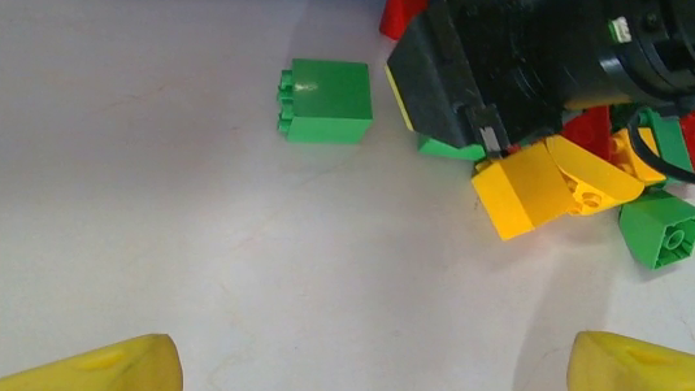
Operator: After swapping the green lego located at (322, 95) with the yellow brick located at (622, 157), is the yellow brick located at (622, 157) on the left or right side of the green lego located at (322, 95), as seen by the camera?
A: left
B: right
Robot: A: left
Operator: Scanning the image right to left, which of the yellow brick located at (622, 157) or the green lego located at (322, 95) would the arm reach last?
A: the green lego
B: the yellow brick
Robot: A: the green lego
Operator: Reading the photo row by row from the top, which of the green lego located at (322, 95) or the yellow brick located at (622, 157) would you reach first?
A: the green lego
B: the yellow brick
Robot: A: the green lego
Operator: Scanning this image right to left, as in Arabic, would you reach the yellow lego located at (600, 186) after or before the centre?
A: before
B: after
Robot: A: before
